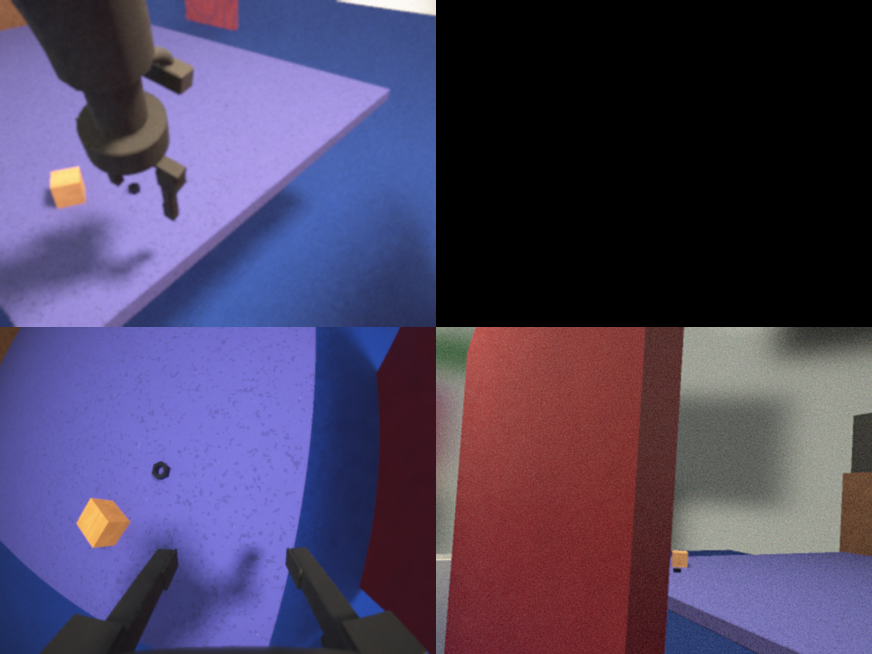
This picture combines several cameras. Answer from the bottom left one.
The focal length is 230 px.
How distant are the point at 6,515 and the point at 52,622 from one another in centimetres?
134.0

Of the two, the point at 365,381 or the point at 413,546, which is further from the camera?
the point at 365,381

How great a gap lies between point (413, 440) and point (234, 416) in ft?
1.914

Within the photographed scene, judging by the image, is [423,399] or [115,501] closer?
[115,501]

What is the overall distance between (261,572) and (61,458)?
1.217 feet

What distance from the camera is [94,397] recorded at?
1.098ft

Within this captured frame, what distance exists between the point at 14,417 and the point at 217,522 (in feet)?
2.157

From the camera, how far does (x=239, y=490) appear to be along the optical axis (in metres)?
0.247

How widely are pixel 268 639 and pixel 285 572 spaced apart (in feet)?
0.276

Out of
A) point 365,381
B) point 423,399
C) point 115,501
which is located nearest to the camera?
point 115,501

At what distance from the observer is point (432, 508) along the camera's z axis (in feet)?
1.179

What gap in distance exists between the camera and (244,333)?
271 mm

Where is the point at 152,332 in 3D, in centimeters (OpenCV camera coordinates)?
(-11.6, -27.2, 32.1)

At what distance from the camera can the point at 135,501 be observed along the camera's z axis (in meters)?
0.282

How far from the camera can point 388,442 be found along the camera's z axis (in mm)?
666

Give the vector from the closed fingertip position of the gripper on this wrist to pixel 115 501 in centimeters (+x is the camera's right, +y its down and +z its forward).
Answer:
(-14.8, -2.9, 14.4)

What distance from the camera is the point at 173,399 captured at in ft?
0.938

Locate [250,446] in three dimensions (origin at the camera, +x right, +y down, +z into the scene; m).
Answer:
(0.035, -0.049, 0.249)

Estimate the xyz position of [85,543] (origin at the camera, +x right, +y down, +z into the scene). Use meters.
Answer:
(-0.202, 0.080, 0.302)

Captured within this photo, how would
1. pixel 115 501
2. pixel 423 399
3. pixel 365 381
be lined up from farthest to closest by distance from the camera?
pixel 365 381 → pixel 423 399 → pixel 115 501

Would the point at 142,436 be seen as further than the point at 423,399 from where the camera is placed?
No

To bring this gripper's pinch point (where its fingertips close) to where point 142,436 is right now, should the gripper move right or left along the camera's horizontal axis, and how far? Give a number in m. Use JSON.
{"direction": "left", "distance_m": 0.111}

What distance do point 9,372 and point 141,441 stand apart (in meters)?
0.852

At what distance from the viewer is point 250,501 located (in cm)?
24.2

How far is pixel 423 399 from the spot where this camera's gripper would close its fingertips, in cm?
67.5

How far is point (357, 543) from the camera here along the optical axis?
2.446 ft

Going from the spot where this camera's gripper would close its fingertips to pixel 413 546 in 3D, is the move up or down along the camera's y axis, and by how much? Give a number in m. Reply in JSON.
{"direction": "down", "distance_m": 0.101}
